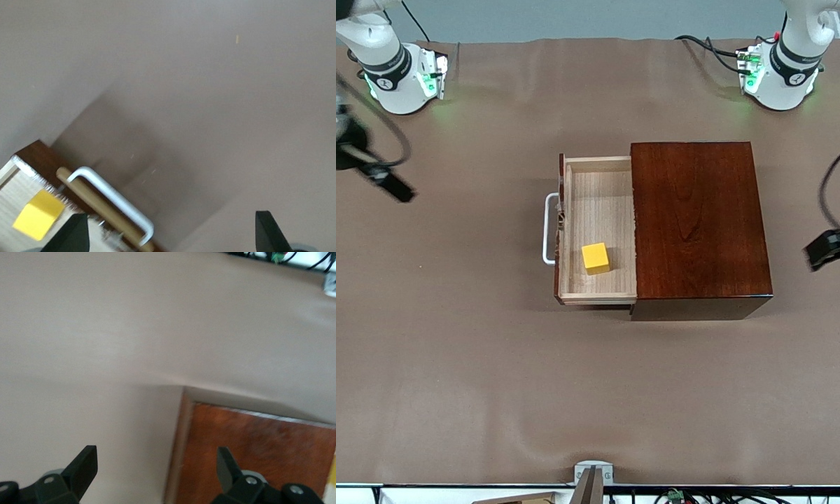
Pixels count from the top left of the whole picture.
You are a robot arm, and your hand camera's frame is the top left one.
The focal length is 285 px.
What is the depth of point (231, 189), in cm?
61.3
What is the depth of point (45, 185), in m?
0.41
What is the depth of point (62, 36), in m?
0.54
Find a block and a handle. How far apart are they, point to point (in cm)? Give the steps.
Block: pixel (38, 214), depth ≈ 44.3 cm
Handle: pixel (117, 198), depth ≈ 46.7 cm
Offset across the image ≈ 12.1 cm
Depth offset = 46.7 − 44.3 = 2.4 cm
Straight-line distance = √(offset across the image² + depth offset²) = √(12.1² + 2.4²) = 12.3 cm
